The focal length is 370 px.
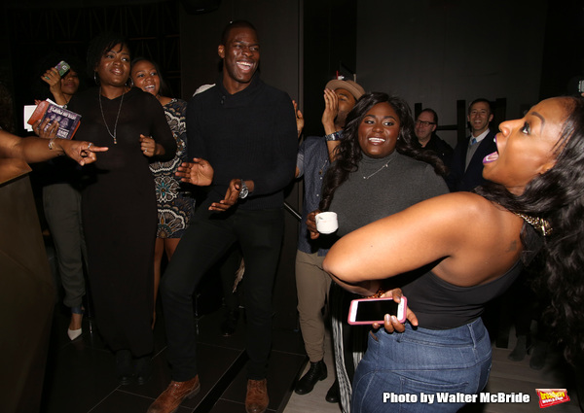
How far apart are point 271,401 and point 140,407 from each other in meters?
0.77

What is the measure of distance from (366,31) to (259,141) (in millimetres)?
5155

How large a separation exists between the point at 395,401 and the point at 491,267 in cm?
50

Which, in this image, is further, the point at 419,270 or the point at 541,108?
the point at 419,270

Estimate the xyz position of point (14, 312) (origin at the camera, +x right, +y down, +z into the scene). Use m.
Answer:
(-0.76, 0.29, 1.02)

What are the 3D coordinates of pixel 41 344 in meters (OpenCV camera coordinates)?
(-0.79, 0.44, 1.18)

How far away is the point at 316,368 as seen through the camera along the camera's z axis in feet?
8.37

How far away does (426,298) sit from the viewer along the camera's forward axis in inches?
43.9

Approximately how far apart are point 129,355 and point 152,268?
1.93 ft

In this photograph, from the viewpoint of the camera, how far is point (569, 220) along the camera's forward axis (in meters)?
0.95

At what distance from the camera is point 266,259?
2219 millimetres

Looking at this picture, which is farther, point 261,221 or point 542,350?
point 542,350

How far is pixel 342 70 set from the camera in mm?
4488

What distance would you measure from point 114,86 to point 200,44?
1.09 metres

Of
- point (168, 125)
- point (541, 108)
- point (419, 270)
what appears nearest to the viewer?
point (541, 108)

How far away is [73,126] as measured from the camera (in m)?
1.95

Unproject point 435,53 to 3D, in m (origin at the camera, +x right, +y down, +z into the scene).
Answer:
(2.35, -2.50, 6.11)

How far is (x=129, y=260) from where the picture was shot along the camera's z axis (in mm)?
2328

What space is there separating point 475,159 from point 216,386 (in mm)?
2865

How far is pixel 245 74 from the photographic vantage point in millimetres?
2207

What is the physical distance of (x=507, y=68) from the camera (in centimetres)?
578

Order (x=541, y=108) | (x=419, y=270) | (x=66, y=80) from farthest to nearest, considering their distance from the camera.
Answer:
(x=66, y=80) → (x=419, y=270) → (x=541, y=108)

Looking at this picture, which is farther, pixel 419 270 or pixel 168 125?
pixel 168 125
